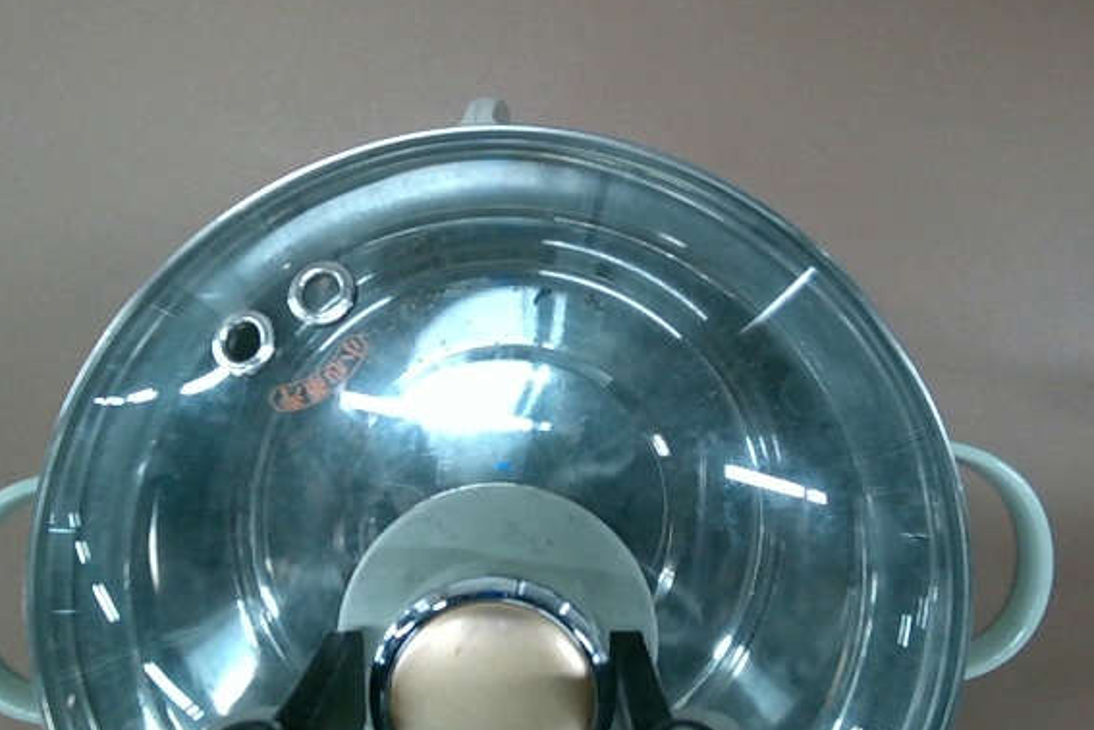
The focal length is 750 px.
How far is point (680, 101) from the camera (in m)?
0.32
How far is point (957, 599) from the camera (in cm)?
18.8
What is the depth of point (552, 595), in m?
0.14
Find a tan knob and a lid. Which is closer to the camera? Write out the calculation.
Tan knob: pixel (491, 705), depth: about 13.9 cm
Lid: pixel (438, 315), depth: about 19.4 cm
Compare the depths: 13.9 < 19.4
Closer to the camera: tan knob
